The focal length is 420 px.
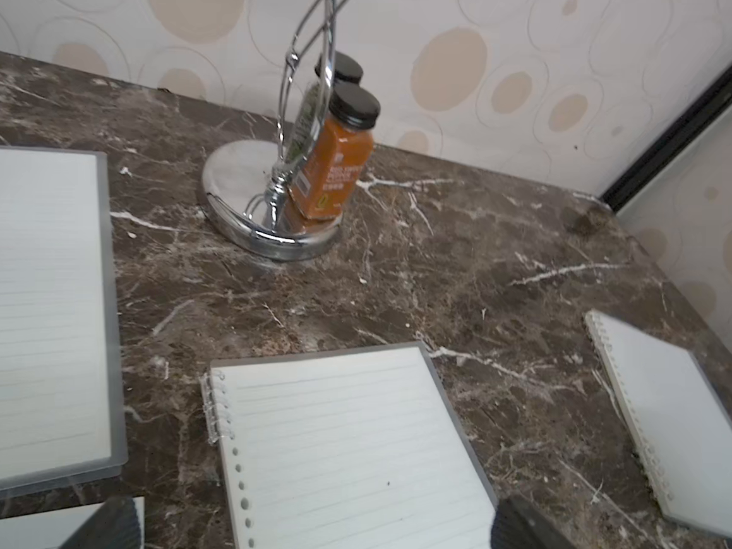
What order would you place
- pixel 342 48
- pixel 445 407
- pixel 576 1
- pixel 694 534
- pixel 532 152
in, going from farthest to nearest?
pixel 532 152, pixel 576 1, pixel 342 48, pixel 694 534, pixel 445 407

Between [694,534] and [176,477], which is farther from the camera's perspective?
[694,534]

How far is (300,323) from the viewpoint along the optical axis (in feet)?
1.127

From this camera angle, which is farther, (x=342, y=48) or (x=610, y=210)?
(x=610, y=210)

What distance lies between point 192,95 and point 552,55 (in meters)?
0.490

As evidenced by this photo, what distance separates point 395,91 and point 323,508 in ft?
1.665

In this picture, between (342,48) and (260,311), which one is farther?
(342,48)

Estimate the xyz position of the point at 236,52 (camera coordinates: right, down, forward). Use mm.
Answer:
(-158, -250, 498)

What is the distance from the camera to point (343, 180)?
1.225 ft

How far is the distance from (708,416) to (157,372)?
0.551 metres

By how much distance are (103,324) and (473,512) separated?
0.280 m

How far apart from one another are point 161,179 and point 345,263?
7.40 inches

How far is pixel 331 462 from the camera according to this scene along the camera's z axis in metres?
0.280

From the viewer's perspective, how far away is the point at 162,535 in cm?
21.3

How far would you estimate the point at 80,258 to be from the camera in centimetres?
28.4

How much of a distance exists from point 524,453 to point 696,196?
0.616m

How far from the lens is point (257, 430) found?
0.267 metres

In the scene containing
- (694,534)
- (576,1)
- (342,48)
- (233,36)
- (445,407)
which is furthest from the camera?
(576,1)

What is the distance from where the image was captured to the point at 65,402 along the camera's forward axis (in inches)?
8.80

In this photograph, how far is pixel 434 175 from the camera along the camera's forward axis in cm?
60.4

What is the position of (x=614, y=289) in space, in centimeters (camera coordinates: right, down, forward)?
(32.3, 1.9, 60.8)

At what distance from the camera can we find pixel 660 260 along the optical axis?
0.795 metres

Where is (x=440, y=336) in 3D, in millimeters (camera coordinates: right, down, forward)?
(66, 54, 405)
